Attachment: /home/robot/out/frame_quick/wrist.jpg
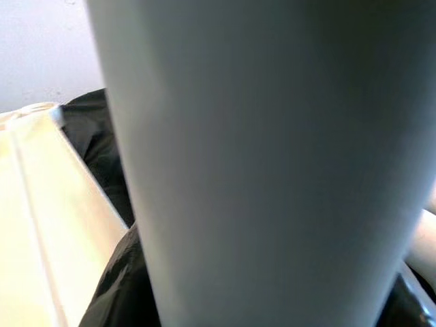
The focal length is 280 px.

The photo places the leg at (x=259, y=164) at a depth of 53 mm.
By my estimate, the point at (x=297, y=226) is 56 mm from the camera.
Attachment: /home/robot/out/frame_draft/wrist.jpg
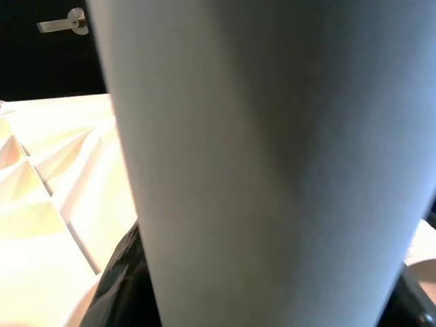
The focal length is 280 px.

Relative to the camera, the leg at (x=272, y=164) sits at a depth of 48 mm.
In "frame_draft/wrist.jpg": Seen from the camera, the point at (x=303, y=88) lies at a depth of 43 mm.
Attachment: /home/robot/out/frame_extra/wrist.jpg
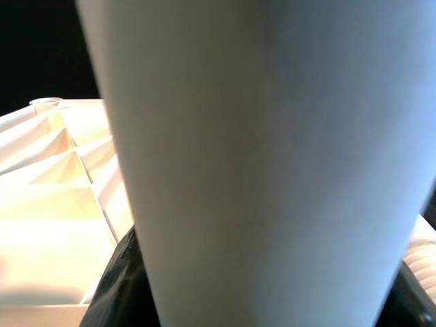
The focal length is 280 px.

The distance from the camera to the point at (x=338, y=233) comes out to 56 mm.
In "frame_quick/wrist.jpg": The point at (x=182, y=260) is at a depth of 65 mm.
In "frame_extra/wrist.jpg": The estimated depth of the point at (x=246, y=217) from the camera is 55 mm.
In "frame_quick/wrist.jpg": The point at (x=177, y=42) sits 91 mm from the camera.
